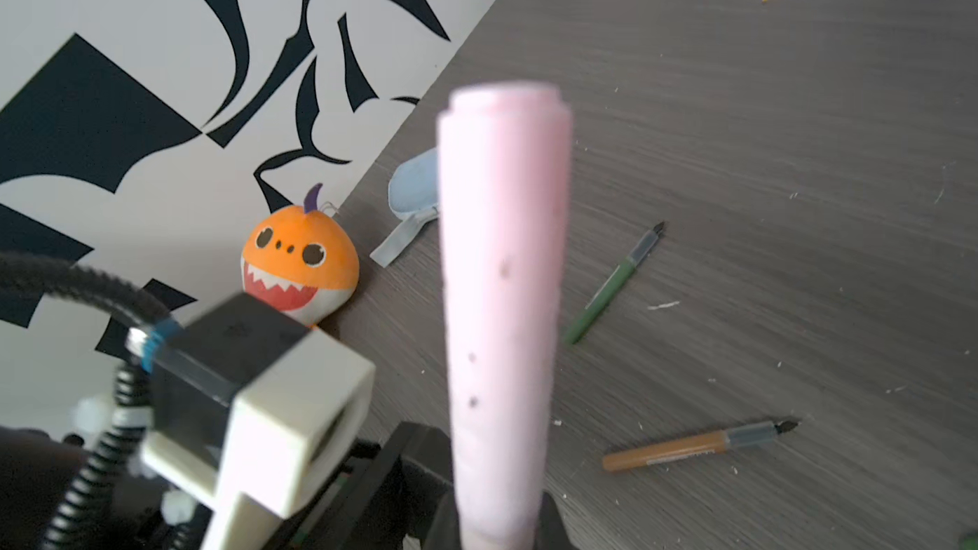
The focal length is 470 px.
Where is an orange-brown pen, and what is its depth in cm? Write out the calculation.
Pixel: (748, 436)
Endpoints: (602, 465), (797, 426)
Span in the image = √((797 − 602)² + (465 − 426)²) = 199 px
True span ≈ 12.4 cm
Depth = focal length × true span ÷ span in the image = 470 × 12.4 ÷ 199 = 29.3 cm
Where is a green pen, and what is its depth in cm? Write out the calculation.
Pixel: (646, 245)
Endpoints: (566, 342), (663, 221)
Span in the image = √((663 − 566)² + (342 − 221)²) = 155 px
True span ≈ 12.4 cm
Depth = focal length × true span ÷ span in the image = 470 × 12.4 ÷ 155 = 37.6 cm
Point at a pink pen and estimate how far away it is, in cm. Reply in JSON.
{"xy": [505, 125], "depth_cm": 4.5}
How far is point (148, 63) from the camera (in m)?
0.492
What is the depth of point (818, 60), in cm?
40.1
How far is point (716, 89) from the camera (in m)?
0.435
